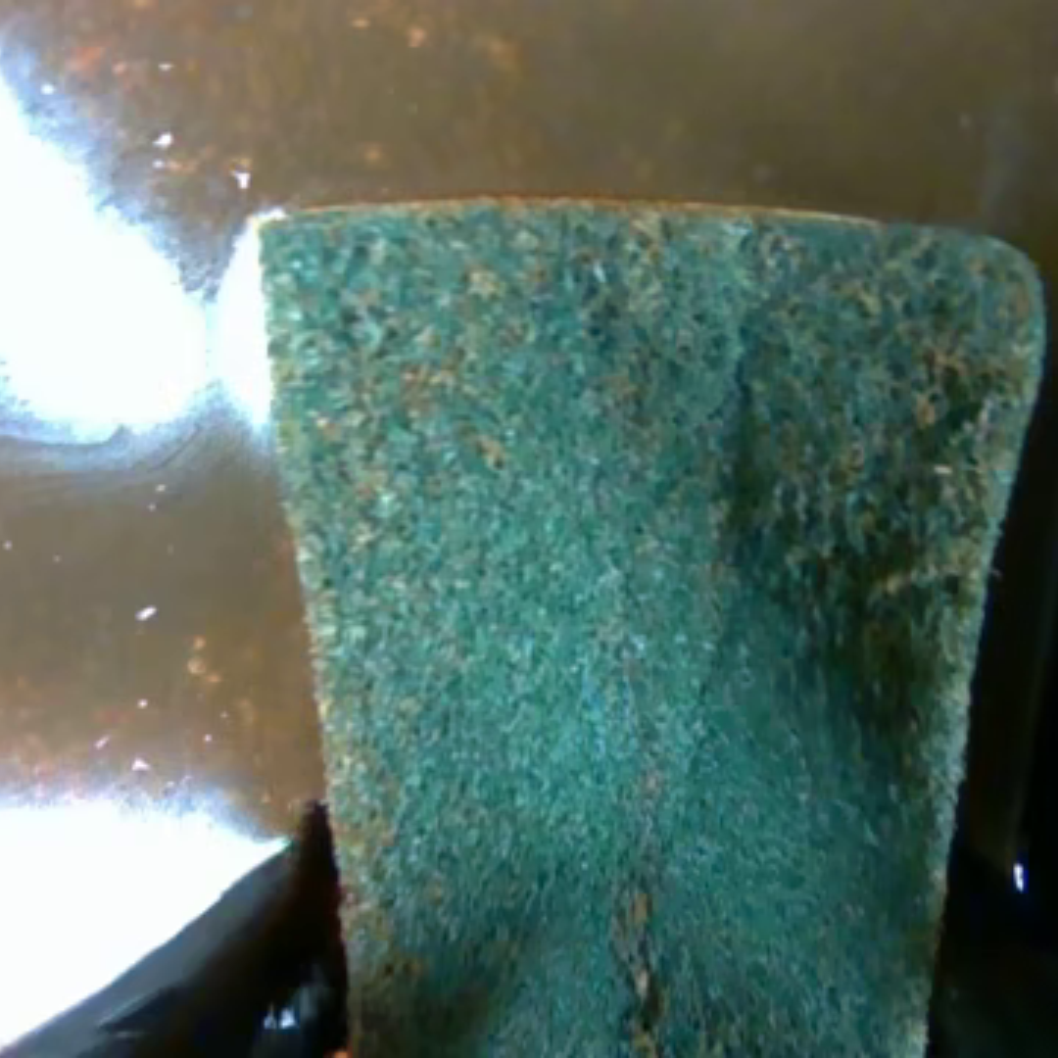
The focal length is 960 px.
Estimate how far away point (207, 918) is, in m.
0.071
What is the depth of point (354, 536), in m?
0.063
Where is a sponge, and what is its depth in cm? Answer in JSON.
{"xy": [642, 615], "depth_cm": 6.7}
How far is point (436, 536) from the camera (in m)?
0.064
